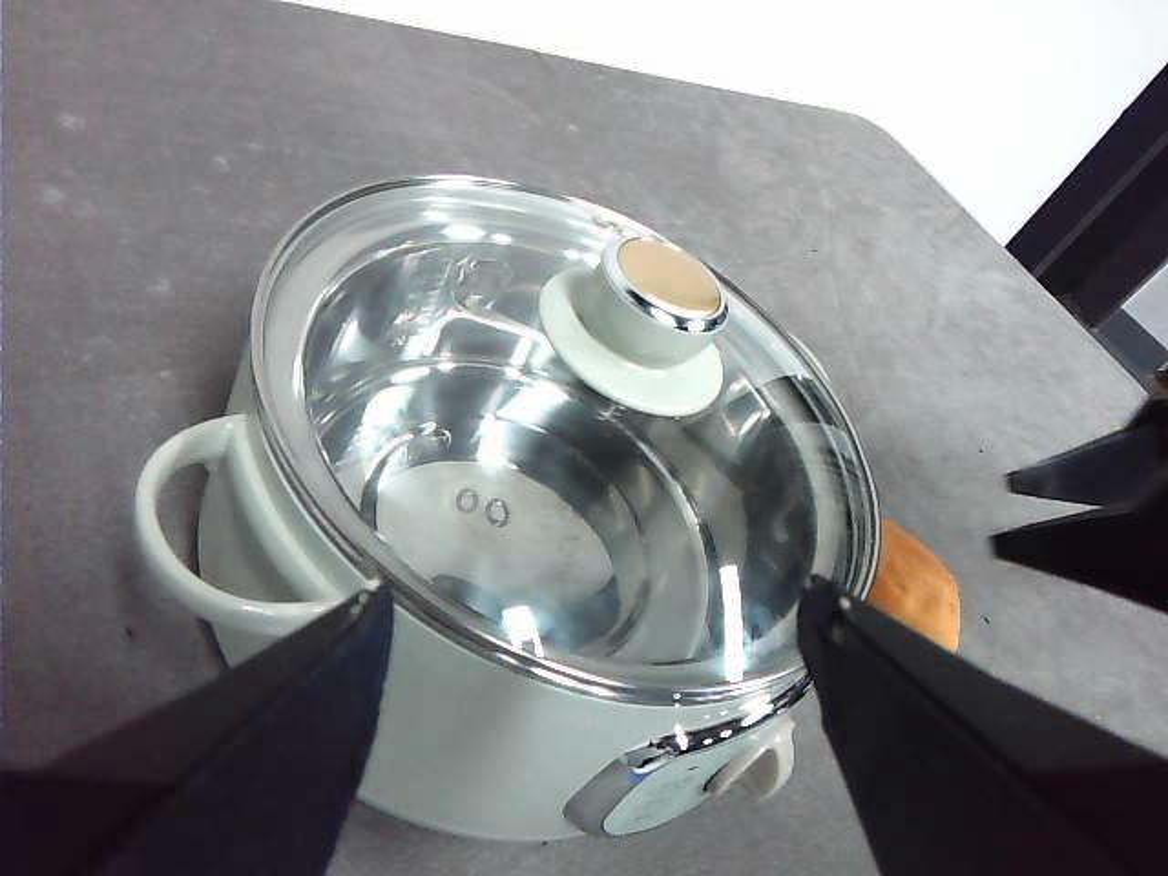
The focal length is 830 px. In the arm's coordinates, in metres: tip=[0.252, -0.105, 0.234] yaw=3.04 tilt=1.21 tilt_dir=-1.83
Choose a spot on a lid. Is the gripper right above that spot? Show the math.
Lid: at (537, 418)
Going straight down, the gripper lands: below the image
Offset right in the image ≈ 0.031 m
Offset up in the image ≈ 0.218 m
Image right, in the arm's axes = (cos(yaw), sin(yaw)) = (cos(3.04), sin(3.04)) = (-0.995, 0.101)
Image up, in the arm's axes = (-sin(yaw), cos(yaw)) = (-0.101, -0.995)
Move = offset right · image right + offset up · image up = 0.031 · (-0.995, 0.101) + 0.218 · (-0.101, -0.995) = (-0.053, -0.214) m
Goal = tip + move = (0.252, -0.105) + (-0.053, -0.214) = (0.199, -0.319) m
Length of the move = √((-0.053)² + (-0.214)²) = 0.220 m
Lined up (within 0.02 m)? 0.220 ≥ 0.02, so no
